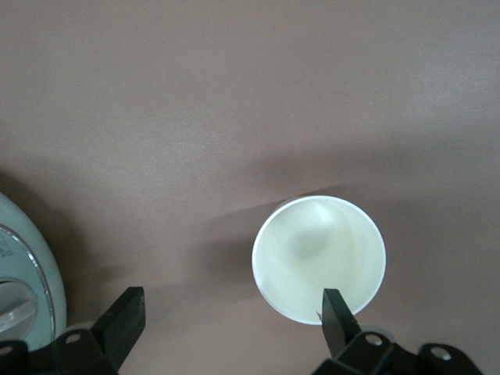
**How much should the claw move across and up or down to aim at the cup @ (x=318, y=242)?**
Shift it 6.5 cm to the right and 1.1 cm up.

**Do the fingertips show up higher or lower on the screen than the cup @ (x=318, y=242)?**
In the frame, the fingertips appear lower than the cup @ (x=318, y=242).

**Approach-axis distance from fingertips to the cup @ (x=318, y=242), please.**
Something like 9.1 cm.

